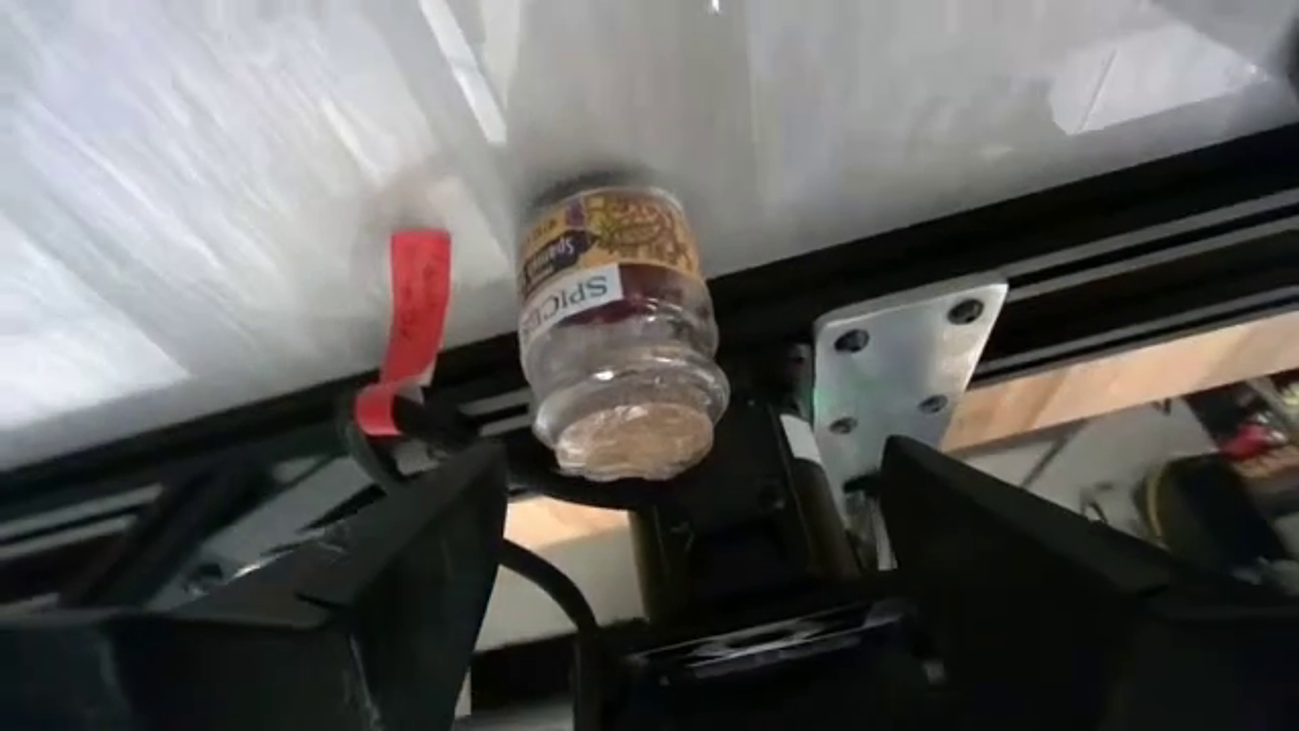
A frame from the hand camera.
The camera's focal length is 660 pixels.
1. If the round tan-topped spice jar were nudged slightly to the right in the image, would the gap between it and the red tag at [406, 323] in the photo shrink?
no
2. Would light from a torch held at the red tag at [406, 323] have to travel right or left across the picture to reach the round tan-topped spice jar?
right
